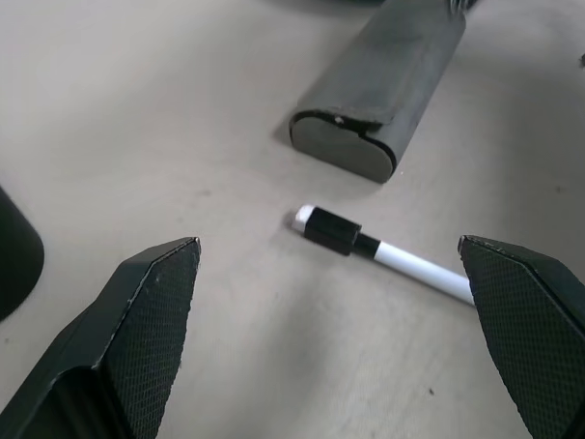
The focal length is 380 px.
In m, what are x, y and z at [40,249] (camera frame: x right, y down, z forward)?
(-0.104, 0.013, 0.156)

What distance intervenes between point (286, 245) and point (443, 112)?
0.133 m

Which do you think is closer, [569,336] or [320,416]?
[569,336]

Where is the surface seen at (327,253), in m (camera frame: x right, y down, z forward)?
(0.015, 0.015, 0.165)

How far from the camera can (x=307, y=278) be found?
0.522 feet

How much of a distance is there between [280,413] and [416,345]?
57mm

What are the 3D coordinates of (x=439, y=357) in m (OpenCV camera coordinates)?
(0.056, 0.053, 0.144)

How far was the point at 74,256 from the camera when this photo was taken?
161 mm

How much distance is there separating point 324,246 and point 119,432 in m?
0.113

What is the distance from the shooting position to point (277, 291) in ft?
0.511

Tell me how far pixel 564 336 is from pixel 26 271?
0.171m

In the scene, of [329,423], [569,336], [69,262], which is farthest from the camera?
[69,262]

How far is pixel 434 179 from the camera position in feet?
0.638

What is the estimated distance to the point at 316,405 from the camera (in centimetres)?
13.3

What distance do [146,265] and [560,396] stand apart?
0.078 m

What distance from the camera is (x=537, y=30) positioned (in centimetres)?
28.8

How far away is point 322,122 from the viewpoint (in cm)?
17.7

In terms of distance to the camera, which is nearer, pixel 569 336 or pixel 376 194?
pixel 569 336

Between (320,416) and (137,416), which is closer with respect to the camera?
(137,416)

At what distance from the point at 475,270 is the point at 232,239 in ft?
0.341

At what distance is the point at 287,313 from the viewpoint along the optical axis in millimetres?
151

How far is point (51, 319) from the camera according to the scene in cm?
14.6

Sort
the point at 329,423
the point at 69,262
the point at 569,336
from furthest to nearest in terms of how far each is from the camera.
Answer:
the point at 69,262 > the point at 329,423 > the point at 569,336
